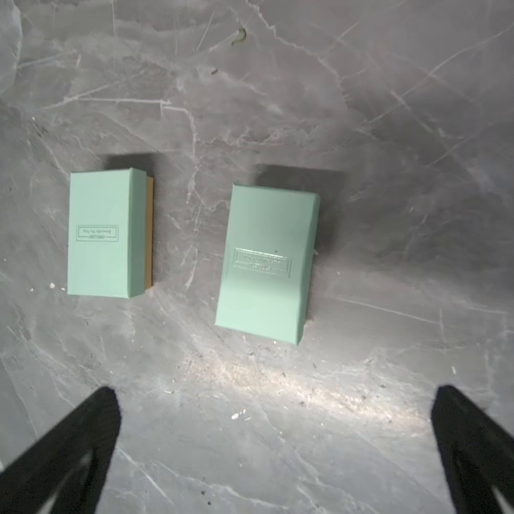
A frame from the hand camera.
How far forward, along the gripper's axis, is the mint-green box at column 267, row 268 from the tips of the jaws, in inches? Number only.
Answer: 3.6
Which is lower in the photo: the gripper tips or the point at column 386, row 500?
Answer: the point at column 386, row 500
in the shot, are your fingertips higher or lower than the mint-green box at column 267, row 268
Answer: lower
